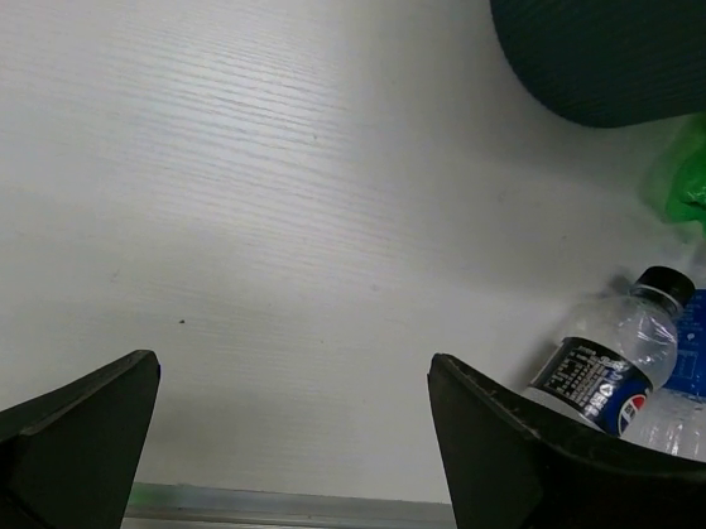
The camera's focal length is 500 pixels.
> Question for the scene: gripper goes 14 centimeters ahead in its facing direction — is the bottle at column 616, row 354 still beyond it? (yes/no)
No.
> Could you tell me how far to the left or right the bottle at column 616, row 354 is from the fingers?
17.9 centimeters to the right.
